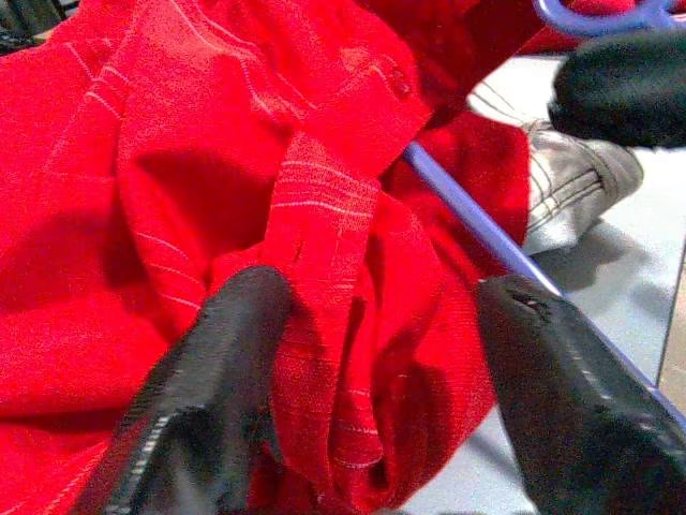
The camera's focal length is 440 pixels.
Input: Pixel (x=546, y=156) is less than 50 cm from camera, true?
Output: Yes
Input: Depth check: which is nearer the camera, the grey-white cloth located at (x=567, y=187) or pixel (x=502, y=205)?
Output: pixel (x=502, y=205)
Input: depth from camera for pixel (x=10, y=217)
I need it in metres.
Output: 0.12
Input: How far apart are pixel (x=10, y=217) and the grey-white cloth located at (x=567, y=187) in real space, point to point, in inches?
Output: 8
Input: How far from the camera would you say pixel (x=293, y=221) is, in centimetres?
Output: 11
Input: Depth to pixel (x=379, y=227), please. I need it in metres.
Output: 0.12
